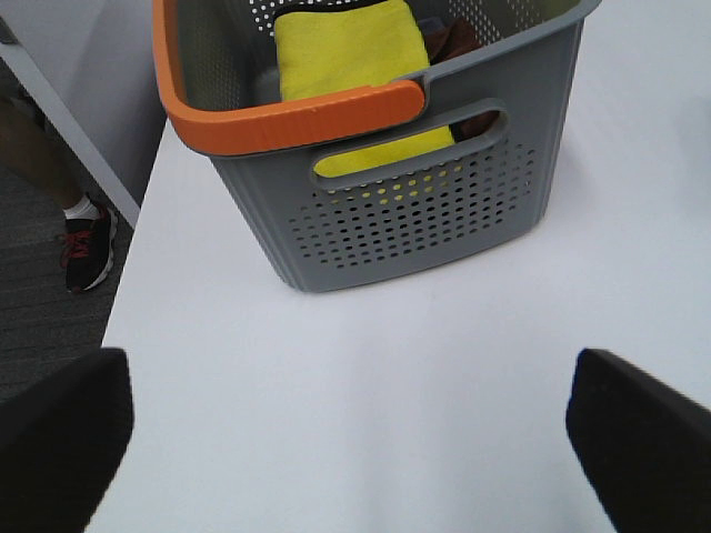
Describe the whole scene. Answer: A grey perforated basket with an orange handle stands on a white tabletop, with yellow and dark brown fabric inside. Two dark gripper fingers reach in from the lower left and right, and the table between them is clear. At the left, beyond the table edge, a person's leg with a white sock and a black and red shoe is visible on a dark grey floor.
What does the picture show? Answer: A grey plastic basket with an orange handle, holding yellow and dark brown cloth, sits on a white table.
The yellow cloth seen at (350, 50) is how far from the camera (inches)? Roughly is fine. Write numbers in words. Answer: Twenty inches
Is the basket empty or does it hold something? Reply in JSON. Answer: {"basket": "holds something"}
